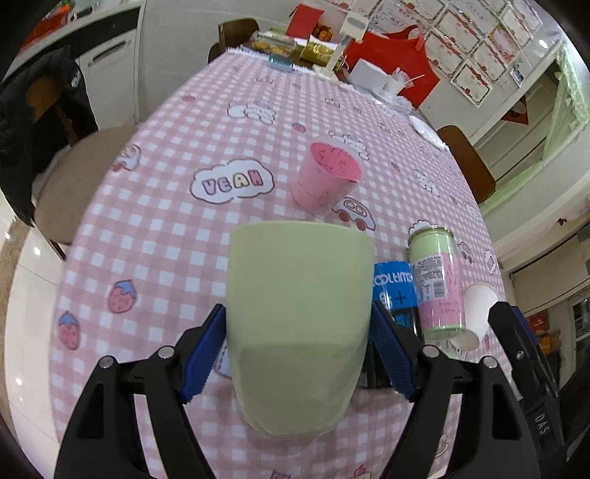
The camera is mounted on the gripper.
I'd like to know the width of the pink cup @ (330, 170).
My estimate is 56 mm.

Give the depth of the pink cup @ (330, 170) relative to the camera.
Depth: 219 mm.

